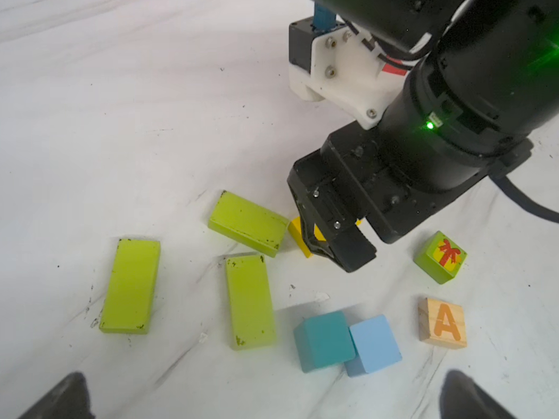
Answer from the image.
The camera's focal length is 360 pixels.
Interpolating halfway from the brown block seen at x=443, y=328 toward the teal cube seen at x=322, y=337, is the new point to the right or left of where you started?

Left

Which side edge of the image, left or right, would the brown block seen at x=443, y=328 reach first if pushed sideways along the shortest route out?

Right

